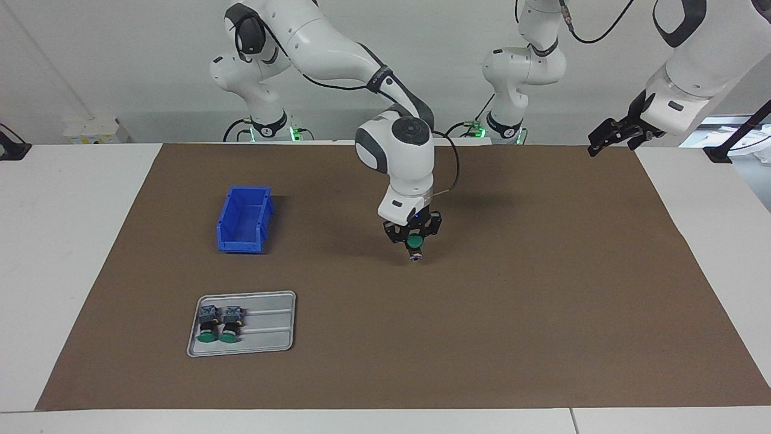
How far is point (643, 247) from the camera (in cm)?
102.4
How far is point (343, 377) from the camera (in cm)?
81.6
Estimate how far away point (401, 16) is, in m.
1.515
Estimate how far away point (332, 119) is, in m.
1.942
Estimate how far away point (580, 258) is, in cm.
99.7
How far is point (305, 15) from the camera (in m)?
0.714
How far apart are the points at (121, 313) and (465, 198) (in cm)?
94.9
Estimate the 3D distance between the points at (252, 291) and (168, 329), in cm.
19.9
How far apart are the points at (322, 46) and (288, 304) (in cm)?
58.9
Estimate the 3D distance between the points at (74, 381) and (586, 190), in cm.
140.1
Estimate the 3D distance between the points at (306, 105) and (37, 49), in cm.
111.1
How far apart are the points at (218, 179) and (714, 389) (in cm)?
138.0
